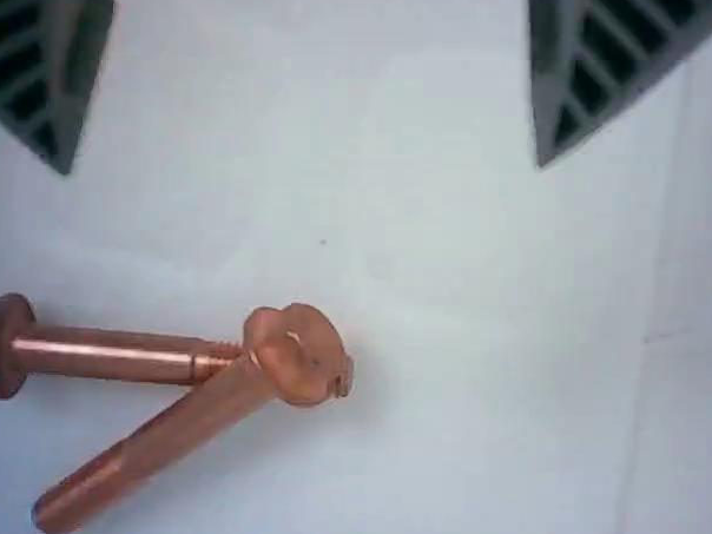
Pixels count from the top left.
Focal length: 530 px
| measured depth of the spot at (282, 473) | 0.227 m. |
| lens-to-spot at (338, 45) distance | 0.260 m. |
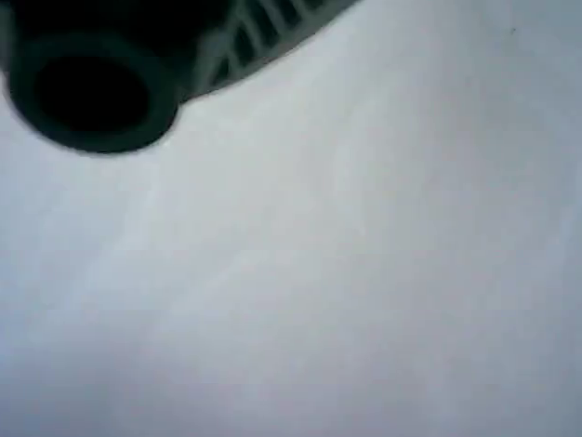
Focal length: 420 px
| measured depth of the spot at (472, 30) | 0.180 m. |
| lens-to-spot at (410, 54) distance | 0.184 m. |
